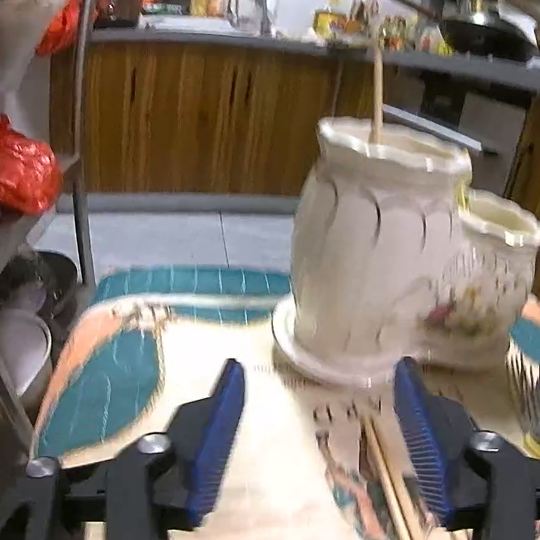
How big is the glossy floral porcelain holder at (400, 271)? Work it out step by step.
Real size: about 15.0 cm
Edges: (380, 383), (441, 141)
Size in pixels = sqrt((441 - 380)^2 + (383 - 141)^2) = 250 px
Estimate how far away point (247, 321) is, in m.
0.28
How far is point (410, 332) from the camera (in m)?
0.22
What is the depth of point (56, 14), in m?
0.60
